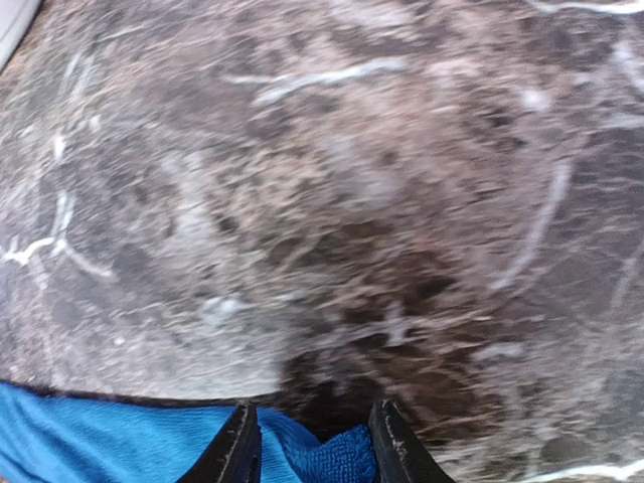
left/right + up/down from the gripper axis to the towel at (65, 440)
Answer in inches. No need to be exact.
Left 6 in / down 3 in
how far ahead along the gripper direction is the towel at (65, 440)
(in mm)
Roughly 14 mm
